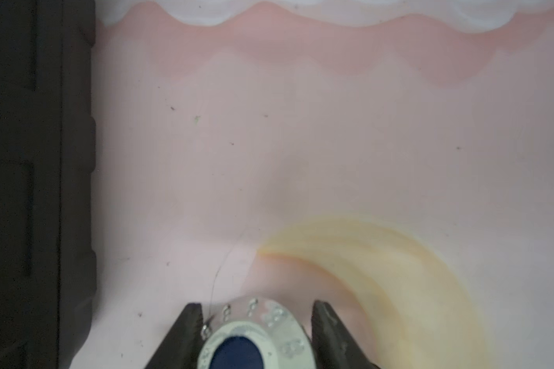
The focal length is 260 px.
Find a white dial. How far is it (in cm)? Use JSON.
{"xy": [249, 361], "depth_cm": 6.9}
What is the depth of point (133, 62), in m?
0.158
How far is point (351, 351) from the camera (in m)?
0.070
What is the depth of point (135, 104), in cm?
15.5
